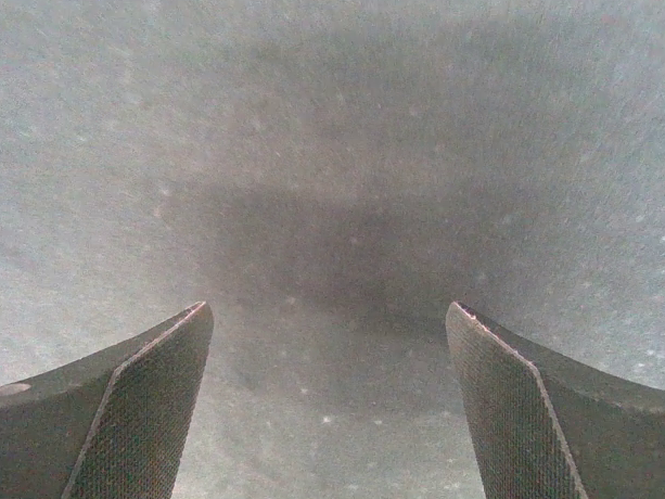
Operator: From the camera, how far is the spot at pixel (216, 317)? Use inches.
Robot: 7.2 in
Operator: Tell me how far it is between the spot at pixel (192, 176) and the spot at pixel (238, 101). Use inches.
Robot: 1.3 in
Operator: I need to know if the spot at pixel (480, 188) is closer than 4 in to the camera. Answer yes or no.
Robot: No
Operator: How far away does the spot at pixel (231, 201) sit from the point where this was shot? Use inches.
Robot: 6.5 in
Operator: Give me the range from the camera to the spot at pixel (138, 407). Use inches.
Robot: 3.7 in
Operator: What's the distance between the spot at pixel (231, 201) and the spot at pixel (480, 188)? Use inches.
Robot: 3.6 in
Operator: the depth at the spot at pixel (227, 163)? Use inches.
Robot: 6.3 in
